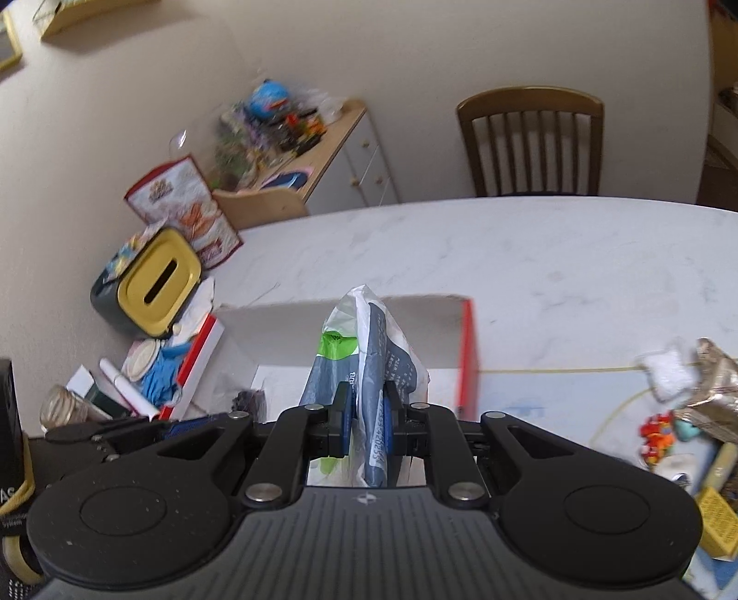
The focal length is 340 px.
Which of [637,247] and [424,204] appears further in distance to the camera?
[424,204]

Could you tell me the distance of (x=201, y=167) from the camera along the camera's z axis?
0.701 metres

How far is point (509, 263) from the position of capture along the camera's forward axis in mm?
410

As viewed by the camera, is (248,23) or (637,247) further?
(248,23)

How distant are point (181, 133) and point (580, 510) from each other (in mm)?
844

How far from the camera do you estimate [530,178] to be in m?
0.965

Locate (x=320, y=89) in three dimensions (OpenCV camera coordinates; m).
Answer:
(-0.151, -0.728, 0.975)

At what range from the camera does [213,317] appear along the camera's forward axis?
0.359m

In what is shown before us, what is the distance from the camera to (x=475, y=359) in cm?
27.7

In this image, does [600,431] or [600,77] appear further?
[600,77]

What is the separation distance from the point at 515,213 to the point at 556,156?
0.644m

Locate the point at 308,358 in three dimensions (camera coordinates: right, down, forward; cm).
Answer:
(-6.6, 5.7, 38.7)

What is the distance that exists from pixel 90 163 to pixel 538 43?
3.906 ft

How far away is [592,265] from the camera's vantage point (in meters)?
0.363

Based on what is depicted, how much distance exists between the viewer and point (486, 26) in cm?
70.3

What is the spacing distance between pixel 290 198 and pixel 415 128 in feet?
2.091

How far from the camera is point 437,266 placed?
44.8cm

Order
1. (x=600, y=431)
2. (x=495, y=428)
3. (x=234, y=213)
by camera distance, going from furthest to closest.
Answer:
1. (x=234, y=213)
2. (x=600, y=431)
3. (x=495, y=428)

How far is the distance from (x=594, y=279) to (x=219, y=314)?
44.0cm

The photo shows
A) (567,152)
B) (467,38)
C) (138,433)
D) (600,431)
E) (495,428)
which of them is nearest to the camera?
(495,428)

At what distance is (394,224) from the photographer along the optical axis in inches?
21.19

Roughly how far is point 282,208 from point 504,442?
0.657m

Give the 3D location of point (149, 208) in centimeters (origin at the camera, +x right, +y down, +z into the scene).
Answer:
(-40.7, -18.8, 53.8)
